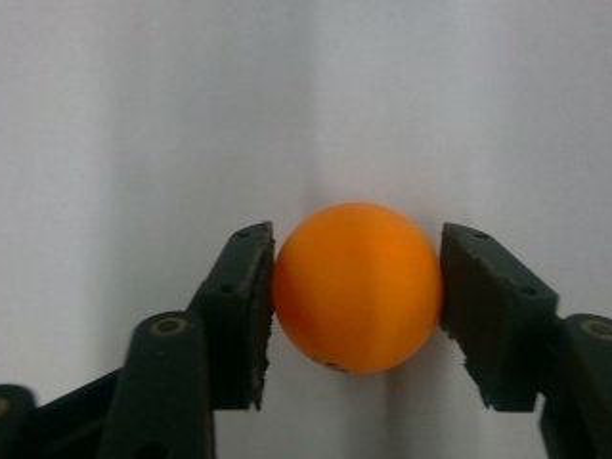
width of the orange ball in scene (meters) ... 0.035
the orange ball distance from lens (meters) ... 0.078
